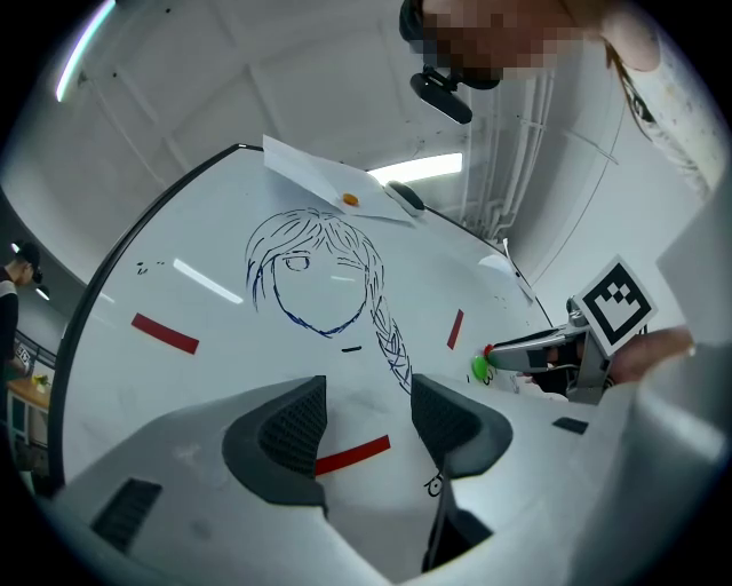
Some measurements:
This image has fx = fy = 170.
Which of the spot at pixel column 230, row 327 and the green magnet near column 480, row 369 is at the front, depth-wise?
spot at pixel column 230, row 327

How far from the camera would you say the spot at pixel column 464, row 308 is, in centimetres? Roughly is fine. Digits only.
25

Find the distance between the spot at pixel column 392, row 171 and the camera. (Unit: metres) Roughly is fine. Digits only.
1.35

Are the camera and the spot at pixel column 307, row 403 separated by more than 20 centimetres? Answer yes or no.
no

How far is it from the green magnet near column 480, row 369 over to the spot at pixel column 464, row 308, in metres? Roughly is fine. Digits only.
0.10

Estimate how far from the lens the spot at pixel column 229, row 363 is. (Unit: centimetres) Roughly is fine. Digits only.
9

